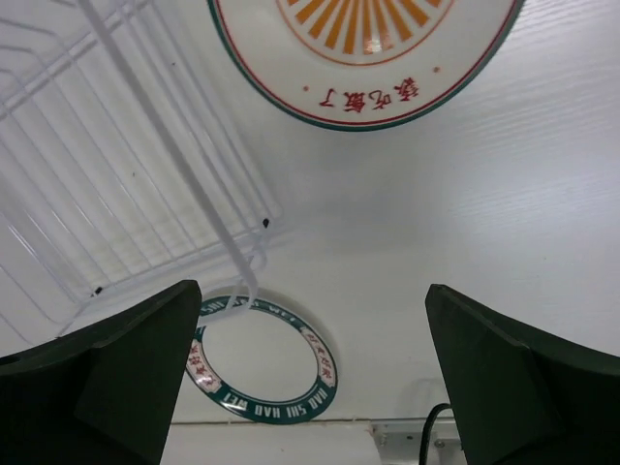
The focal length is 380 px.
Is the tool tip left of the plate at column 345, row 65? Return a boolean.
True
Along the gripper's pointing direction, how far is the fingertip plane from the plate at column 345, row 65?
About 7.3 inches, forward only.
